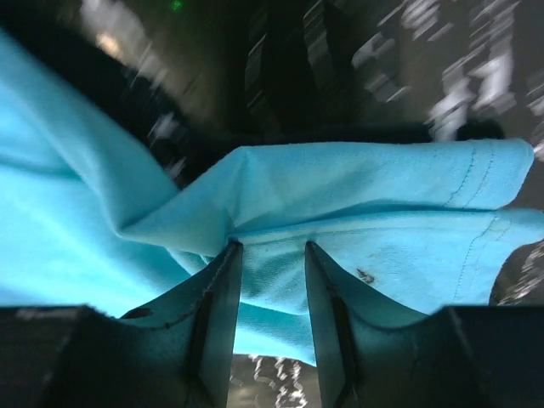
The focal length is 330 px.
In this image, the cloth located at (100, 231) sits on the gripper's left.
Relative to the camera, the cloth sits at a depth of 5.2 inches.
